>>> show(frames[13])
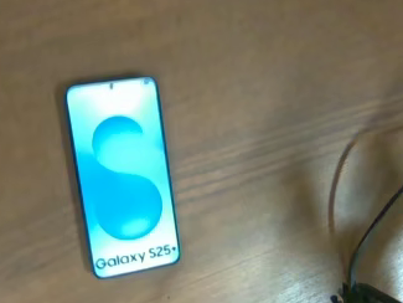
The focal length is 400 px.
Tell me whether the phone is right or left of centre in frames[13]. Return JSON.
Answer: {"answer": "left"}
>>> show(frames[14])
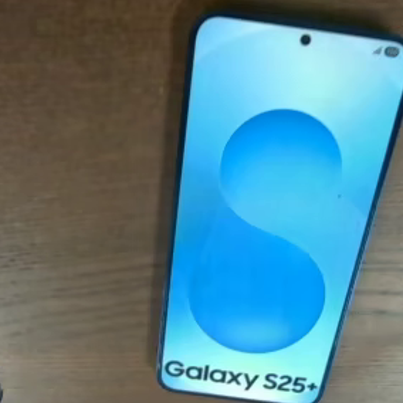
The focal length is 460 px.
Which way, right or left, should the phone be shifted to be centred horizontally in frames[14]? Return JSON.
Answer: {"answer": "left"}
